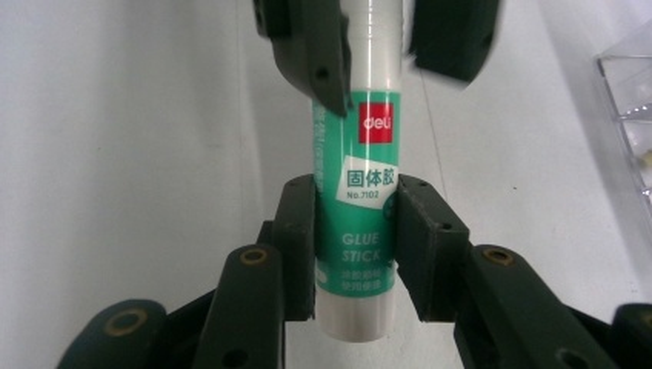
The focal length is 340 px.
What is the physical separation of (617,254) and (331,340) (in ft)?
0.480

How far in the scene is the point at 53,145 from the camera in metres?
0.132

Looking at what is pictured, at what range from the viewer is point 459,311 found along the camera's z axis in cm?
6.9

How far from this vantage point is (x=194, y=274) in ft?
0.419

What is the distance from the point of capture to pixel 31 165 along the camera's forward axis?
12.9 centimetres

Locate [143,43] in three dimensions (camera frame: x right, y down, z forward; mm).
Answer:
(-82, -64, 150)

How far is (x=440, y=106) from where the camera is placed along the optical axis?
0.552 ft

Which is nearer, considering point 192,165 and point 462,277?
point 462,277

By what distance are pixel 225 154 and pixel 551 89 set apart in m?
0.178

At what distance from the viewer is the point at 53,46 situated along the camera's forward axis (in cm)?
14.3

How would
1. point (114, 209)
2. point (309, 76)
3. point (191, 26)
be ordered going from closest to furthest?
point (309, 76), point (114, 209), point (191, 26)

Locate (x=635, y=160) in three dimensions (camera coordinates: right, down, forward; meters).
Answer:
(0.166, -0.012, 0.178)

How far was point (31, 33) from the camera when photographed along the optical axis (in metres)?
0.143

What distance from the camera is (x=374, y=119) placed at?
7.7 centimetres

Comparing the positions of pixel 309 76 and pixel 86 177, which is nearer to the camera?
pixel 309 76

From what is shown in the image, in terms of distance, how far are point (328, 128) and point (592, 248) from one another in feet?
0.522

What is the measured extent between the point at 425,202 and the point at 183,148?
106 mm

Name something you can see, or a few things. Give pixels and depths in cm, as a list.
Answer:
- glue stick [357, 231]: 8.1 cm
